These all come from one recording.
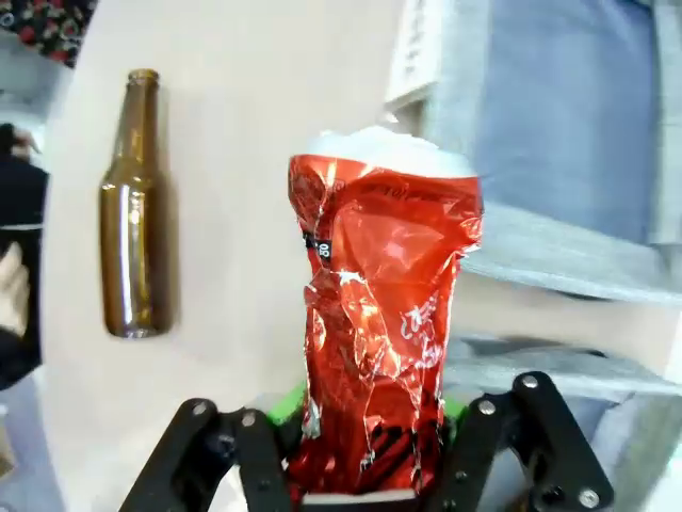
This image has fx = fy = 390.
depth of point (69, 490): 317mm
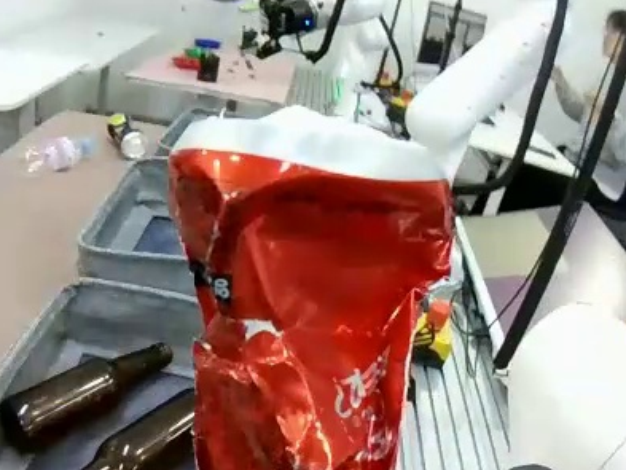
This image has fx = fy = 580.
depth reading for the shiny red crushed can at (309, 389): 94mm
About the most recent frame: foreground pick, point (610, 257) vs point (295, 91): Point (610, 257)
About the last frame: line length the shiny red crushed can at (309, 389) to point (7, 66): 1881mm
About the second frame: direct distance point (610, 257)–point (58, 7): 3088mm
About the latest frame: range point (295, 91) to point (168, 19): 1527mm
